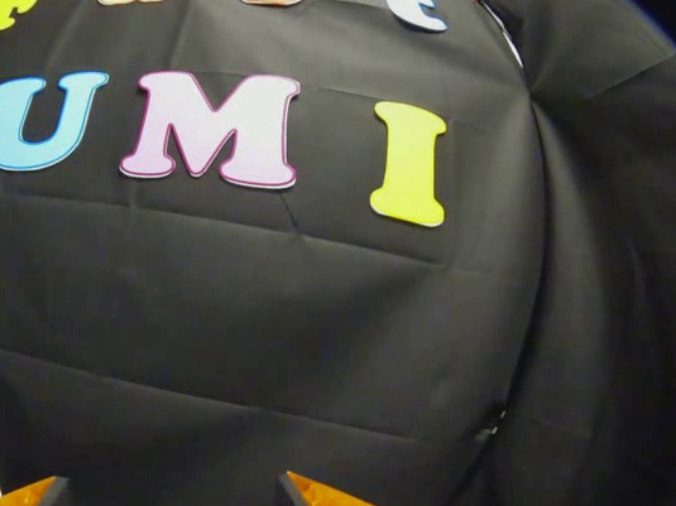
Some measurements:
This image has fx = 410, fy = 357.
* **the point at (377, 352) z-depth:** 78.0cm
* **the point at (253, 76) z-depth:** 89.7cm
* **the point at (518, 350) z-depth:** 87.0cm
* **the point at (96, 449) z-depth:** 61.9cm
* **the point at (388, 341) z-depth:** 79.1cm
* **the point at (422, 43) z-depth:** 105.5cm
